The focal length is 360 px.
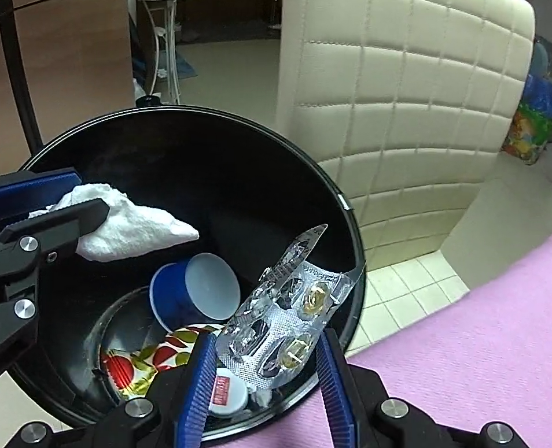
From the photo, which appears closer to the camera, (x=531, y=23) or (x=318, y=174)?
(x=318, y=174)

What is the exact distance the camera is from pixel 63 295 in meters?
0.218

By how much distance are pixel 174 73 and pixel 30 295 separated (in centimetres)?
161.0

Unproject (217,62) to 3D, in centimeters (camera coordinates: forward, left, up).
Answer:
(241.5, 41.9, 119.2)

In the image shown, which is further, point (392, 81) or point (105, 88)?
point (105, 88)

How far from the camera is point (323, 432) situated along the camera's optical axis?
0.133m

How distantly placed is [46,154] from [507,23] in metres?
0.513

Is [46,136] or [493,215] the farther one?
[493,215]

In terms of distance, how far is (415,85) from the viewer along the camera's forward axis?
13.90 inches

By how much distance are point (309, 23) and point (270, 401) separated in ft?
0.916

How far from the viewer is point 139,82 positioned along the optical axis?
1.576 m

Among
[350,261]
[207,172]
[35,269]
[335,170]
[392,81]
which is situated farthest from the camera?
[335,170]

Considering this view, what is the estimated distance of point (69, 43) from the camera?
2.923ft

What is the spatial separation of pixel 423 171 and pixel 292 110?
0.755 feet

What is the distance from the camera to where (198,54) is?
2.531 m

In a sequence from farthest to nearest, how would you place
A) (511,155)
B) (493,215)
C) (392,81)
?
(511,155)
(493,215)
(392,81)

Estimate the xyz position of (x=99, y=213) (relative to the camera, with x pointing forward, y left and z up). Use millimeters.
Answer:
(140, 75, 6)

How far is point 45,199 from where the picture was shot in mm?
138

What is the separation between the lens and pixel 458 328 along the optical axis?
180 mm

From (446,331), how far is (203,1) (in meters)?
3.737

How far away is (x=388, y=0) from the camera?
0.279 meters

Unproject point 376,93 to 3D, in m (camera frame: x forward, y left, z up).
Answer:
(0.339, -0.102, 0.135)

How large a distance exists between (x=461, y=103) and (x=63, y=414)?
0.490m
